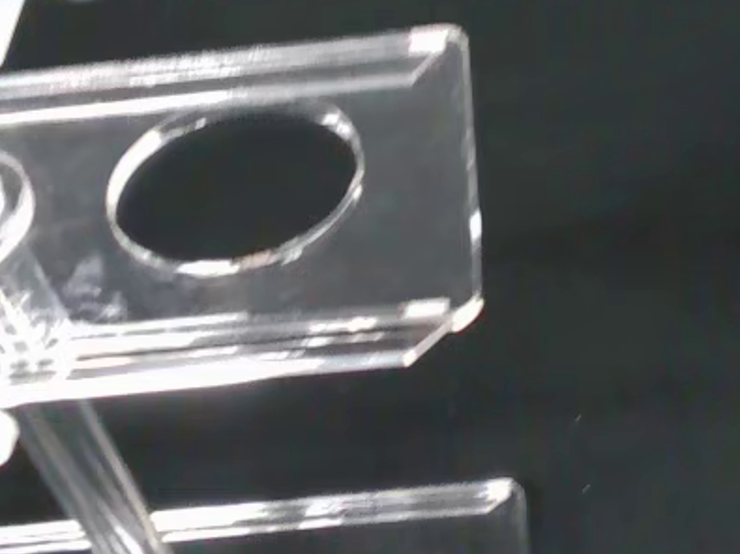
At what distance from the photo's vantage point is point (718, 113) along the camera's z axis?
1.556 ft

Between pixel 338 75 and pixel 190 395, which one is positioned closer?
pixel 338 75

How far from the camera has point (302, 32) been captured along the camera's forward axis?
56.1cm

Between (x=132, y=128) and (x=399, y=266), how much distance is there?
0.066 metres

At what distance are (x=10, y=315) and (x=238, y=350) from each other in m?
0.042

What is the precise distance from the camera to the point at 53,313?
0.648 ft

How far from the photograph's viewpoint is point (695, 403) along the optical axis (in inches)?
14.95

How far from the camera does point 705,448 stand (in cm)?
36.8

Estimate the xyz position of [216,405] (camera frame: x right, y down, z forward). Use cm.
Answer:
(-5.4, 4.5, 41.3)

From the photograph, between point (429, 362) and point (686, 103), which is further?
point (686, 103)

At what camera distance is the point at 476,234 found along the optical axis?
187 mm

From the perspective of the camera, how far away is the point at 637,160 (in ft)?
1.519

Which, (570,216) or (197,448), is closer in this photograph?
(197,448)

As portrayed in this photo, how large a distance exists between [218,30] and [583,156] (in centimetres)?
20.8

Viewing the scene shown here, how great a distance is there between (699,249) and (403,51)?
23.4cm

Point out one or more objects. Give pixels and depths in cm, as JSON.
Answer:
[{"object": "stand", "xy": [390, 122], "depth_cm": 21.0}]

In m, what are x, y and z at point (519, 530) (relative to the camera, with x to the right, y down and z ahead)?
(0.047, 0.079, 0.358)

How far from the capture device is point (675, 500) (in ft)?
1.174
